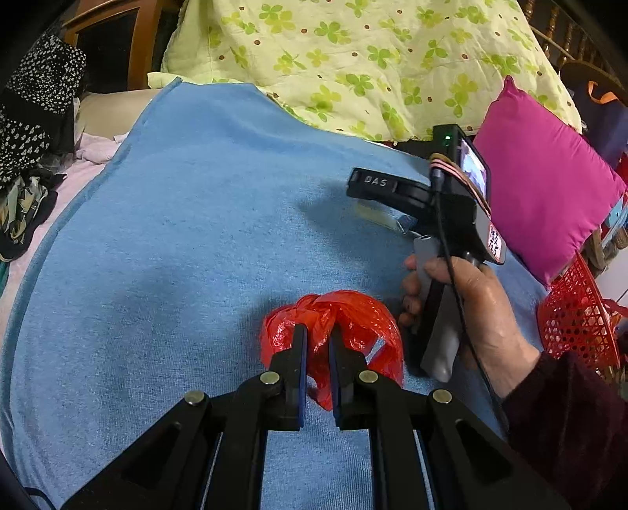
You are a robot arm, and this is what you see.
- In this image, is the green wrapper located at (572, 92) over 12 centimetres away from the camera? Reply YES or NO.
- No green wrapper in view.
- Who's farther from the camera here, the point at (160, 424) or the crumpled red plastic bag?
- The crumpled red plastic bag.
